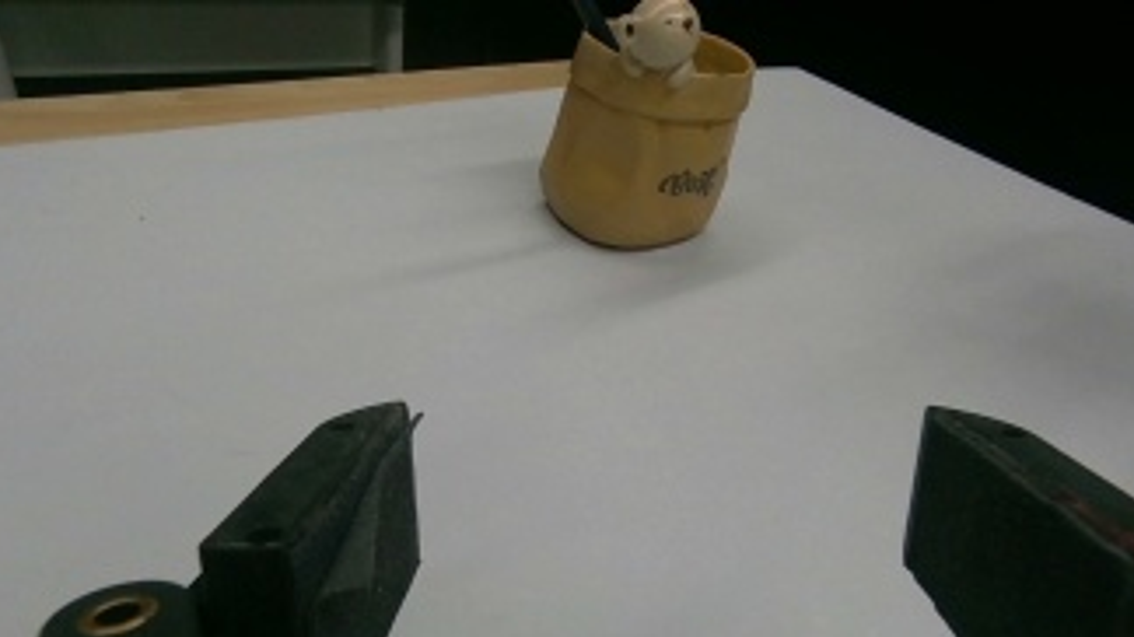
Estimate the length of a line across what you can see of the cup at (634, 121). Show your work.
Physical size ~ 7.5 cm
Opposite edges: (560, 106), (731, 142)
Apparent size = sqrt((731 - 560)**2 + (142 - 106)**2) = 175 px
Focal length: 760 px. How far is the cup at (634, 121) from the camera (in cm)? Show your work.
Distance = focal length * physical size / apparent size = 760 * 7.5 / 175 = 32.6 cm
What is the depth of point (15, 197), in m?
0.284
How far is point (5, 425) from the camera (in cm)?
20.3
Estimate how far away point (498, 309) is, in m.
0.289
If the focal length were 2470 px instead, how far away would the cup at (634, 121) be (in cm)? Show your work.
Distance = focal length * physical size / apparent size = 2470 * 7.5 / 175 = 105.9 cm
